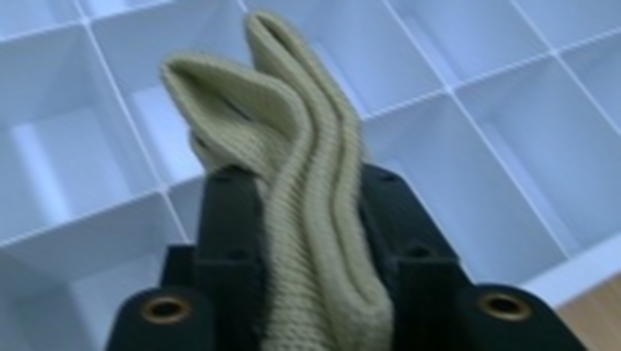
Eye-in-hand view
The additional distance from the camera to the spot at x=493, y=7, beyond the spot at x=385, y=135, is 3.8 cm.
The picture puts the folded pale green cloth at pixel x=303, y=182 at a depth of 9.6 cm.
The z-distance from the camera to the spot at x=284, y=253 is 8.6 cm.
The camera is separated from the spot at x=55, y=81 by 22.3 cm.
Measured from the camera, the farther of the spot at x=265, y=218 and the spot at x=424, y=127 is the spot at x=424, y=127.
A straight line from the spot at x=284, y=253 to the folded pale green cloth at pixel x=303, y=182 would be 1.4 cm long.
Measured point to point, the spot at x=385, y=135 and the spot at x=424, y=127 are 2.0 cm apart.
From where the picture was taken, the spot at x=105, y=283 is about 21.7 cm away.
